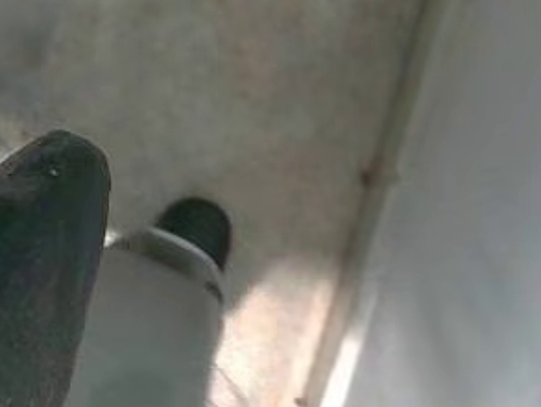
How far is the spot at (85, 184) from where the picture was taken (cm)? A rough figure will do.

9 centimetres

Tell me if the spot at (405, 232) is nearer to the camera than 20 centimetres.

nope

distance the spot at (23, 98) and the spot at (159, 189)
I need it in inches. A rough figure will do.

5 inches

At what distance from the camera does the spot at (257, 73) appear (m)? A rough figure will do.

0.62 metres

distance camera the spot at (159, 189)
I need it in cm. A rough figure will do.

63 centimetres

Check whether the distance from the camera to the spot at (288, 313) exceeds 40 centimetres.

yep

